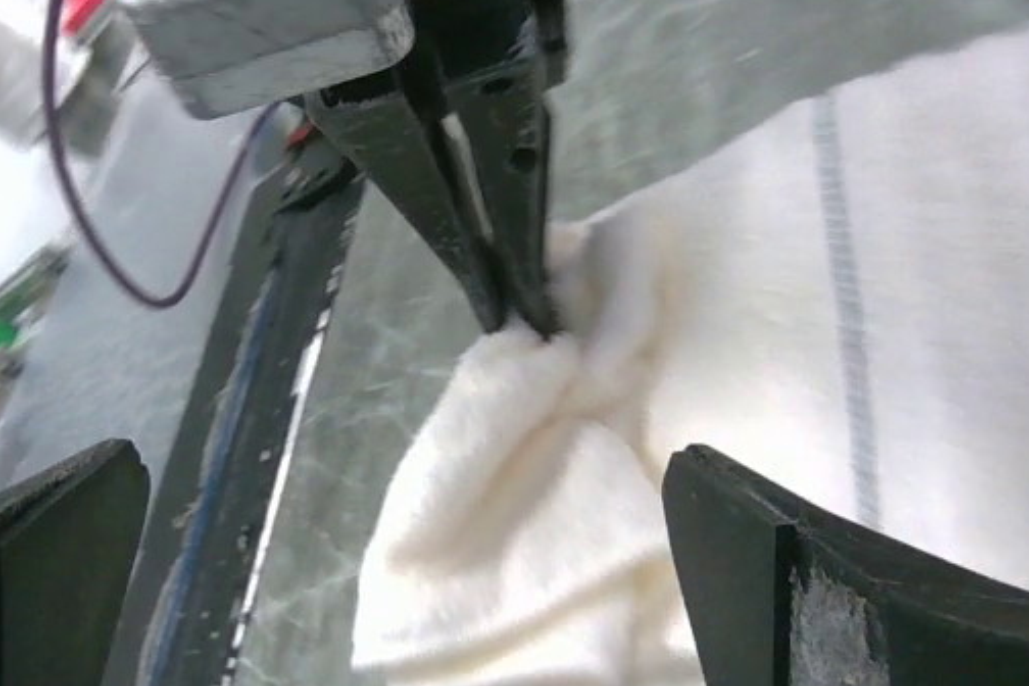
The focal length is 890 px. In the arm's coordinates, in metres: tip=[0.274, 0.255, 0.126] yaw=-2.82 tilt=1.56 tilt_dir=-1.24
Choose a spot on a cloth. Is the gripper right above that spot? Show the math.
Cloth: at (934, 303)
Where the gripper would land: (743, 661)
Offset right in the picture ≈ 0.074 m
Offset up in the picture ≈ 0.057 m
Picture right, in the arm's axes = (cos(yaw), sin(yaw)) = (cos(-2.82), sin(-2.82)) = (-0.949, -0.316)
Picture up, in the arm's axes = (-sin(yaw), cos(yaw)) = (0.316, -0.949)
Move = offset right × picture right + offset up × picture up = 0.074 × (-0.949, -0.316) + 0.057 × (0.316, -0.949) = (-0.052, -0.077) m
Goal = tip + move = (0.274, 0.255) + (-0.052, -0.077) = (0.222, 0.178) m
Distance to move = √((-0.052)² + (-0.077)²) = 0.093 m
Lined up (within 0.02 m)? 0.093 ≥ 0.02, so no
